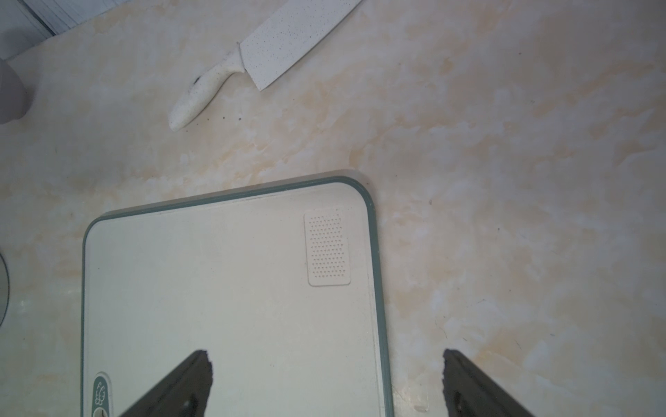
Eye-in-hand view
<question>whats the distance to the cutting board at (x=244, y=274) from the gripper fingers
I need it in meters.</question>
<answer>Roughly 0.189 m.</answer>
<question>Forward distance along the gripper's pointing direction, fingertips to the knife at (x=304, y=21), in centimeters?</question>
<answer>26.7 cm ahead.</answer>
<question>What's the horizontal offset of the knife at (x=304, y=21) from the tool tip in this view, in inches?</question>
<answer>About 1.3 in left, I think.</answer>
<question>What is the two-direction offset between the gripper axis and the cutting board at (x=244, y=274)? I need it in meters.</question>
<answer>You'd move 0.097 m left and 0.082 m down.</answer>
